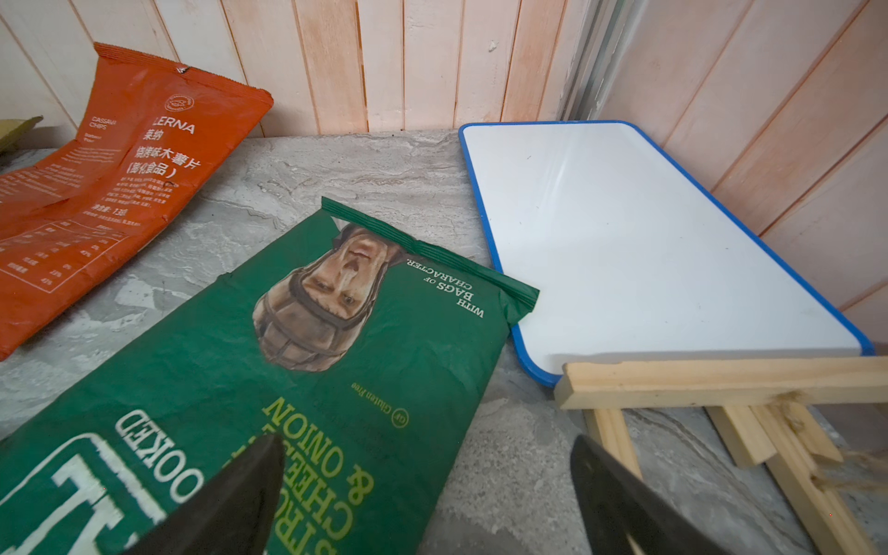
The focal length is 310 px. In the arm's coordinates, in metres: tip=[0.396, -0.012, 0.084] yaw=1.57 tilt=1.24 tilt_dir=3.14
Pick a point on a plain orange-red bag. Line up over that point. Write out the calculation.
Plain orange-red bag: at (88, 205)
Going straight down, the gripper lands at: (427, 498)
Offset right in the image ≈ -0.295 m
Offset up in the image ≈ 0.195 m
Image right, in the arm's axes = (cos(yaw), sin(yaw)) = (cos(1.57), sin(1.57)) = (0.001, 1.000)
Image up, in the arm's axes = (-sin(yaw), cos(yaw)) = (-1.000, 0.001)
Move = offset right · image right + offset up · image up = -0.295 · (0.001, 1.000) + 0.195 · (-1.000, 0.001) = (-0.195, -0.295) m
Goal = tip + move = (0.396, -0.012) + (-0.195, -0.295) = (0.201, -0.307) m
Distance to move = √((-0.195)² + (-0.295)²) = 0.354 m
Already lined up (within 0.02 m)? 0.354 ≥ 0.02, so no
